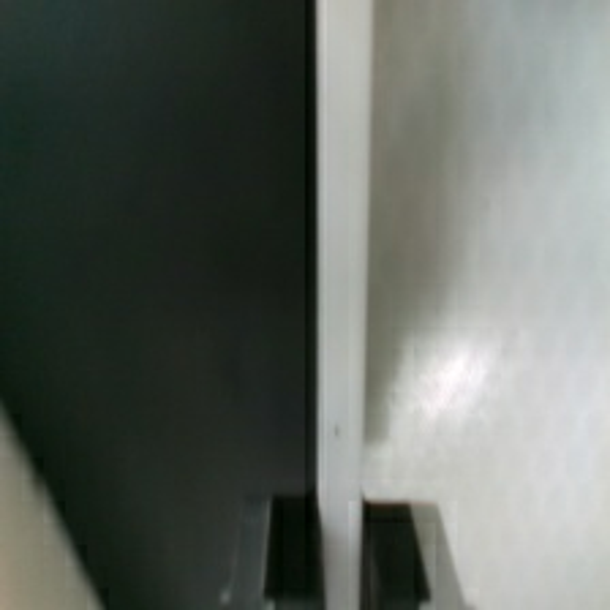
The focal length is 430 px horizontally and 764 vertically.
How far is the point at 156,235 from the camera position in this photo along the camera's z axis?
130mm

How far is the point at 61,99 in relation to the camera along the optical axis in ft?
0.389

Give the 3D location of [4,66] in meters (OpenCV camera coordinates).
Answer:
(-0.083, -0.036, 0.117)

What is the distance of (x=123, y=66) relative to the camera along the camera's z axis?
0.116m

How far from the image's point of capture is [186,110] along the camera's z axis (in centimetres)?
11.8

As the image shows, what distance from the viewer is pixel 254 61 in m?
0.115

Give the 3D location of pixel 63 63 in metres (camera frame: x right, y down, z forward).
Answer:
(-0.066, -0.036, 0.116)

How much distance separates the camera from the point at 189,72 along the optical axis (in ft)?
0.379

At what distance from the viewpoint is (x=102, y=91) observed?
0.118 meters

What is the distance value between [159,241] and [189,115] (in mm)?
25

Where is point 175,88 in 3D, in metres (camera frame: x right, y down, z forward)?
(-0.036, -0.032, 0.117)

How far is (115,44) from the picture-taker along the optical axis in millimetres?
114

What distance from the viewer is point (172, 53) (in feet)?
0.375
